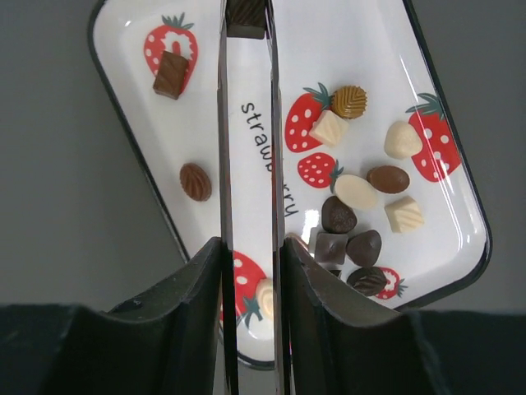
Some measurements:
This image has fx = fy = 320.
Query: Suppose the image is mirrored so that its left and right trade places. Is the white strawberry-print tray near 367,48 then on the right or left side?
1) right
2) left
Result: 2) left
Query: If this photo were flipped top-to-bottom, on which side of centre would the white strawberry-print tray near 367,48 be: right or left?
1) right
2) left
Result: 1) right
